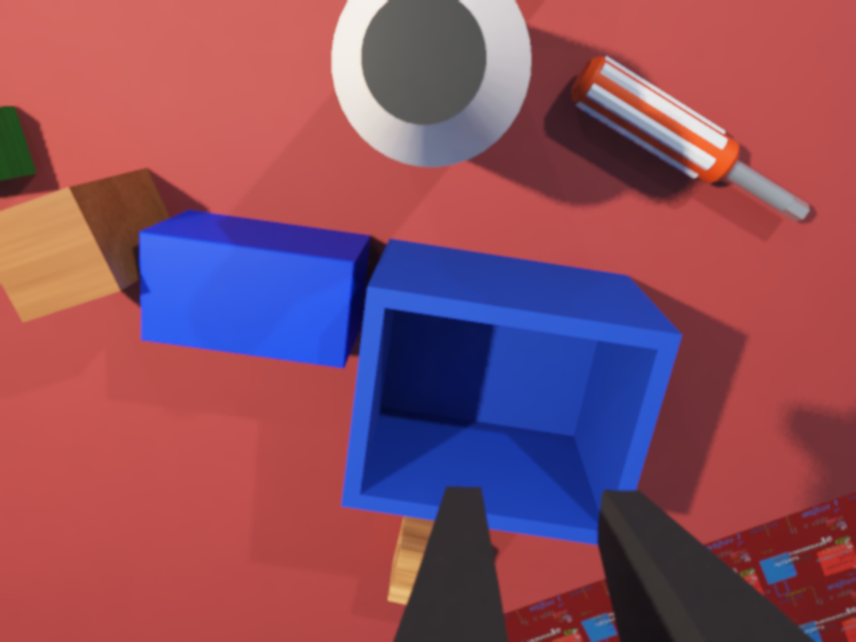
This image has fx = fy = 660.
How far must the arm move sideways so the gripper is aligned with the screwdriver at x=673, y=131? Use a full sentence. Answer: The lateral offset of the screwdriver at x=673, y=131 from the gripper fingertips is 8.2 cm right.
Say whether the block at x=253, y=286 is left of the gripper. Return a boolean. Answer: true
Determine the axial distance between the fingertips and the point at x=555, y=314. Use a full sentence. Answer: In the gripper's forward direction, the gap from the tips to the point at x=555, y=314 measures 13.7 cm.
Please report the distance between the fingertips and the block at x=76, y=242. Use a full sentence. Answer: The gap between the jaw tips and the block at x=76, y=242 is about 22.6 cm.
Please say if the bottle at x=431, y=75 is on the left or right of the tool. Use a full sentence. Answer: To bring the tool in line with the bottle at x=431, y=75, nudge it left.
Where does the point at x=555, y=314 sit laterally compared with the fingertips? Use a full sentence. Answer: Centering the tool tip on the point at x=555, y=314 calls for a sideways translation of 2.6 cm right.
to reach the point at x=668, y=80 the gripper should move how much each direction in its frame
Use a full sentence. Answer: In the end effector's own frame, reaching the point at x=668, y=80 takes a move of 8.4 cm right, 7.1 cm up and 22.0 cm forward.
